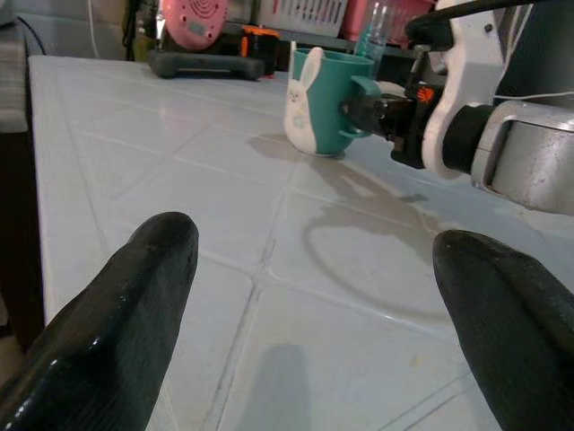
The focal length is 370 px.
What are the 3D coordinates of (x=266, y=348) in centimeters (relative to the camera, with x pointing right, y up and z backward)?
(-1.1, -6.0, -16.5)

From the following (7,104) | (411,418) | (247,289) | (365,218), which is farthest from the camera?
(7,104)

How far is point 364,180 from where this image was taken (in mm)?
358

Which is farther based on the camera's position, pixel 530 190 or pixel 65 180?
pixel 65 180

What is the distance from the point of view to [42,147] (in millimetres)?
305

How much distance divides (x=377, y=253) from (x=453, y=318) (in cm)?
15.6

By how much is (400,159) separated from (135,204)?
7.85 inches

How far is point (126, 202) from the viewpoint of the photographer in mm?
251

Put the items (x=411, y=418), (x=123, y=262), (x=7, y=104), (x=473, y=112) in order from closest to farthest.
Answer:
(x=123, y=262)
(x=411, y=418)
(x=473, y=112)
(x=7, y=104)

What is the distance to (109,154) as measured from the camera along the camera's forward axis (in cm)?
31.1

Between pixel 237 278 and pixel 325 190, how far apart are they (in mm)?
144

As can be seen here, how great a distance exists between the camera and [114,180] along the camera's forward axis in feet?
0.899

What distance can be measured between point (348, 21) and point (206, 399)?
3.095 ft

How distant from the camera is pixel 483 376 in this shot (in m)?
0.077

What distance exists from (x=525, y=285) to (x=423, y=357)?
12.1 cm

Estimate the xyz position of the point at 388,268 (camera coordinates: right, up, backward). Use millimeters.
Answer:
(63, -34, -235)

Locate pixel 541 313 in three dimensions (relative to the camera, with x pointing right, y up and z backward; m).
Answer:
(0.044, -0.017, -0.064)

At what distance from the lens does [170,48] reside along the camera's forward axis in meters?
0.670

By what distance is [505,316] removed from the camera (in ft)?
0.234

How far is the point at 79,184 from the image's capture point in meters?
0.261

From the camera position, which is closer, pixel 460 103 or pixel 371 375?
pixel 371 375

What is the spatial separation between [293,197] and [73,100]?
0.310m

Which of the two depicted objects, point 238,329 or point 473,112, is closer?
point 238,329
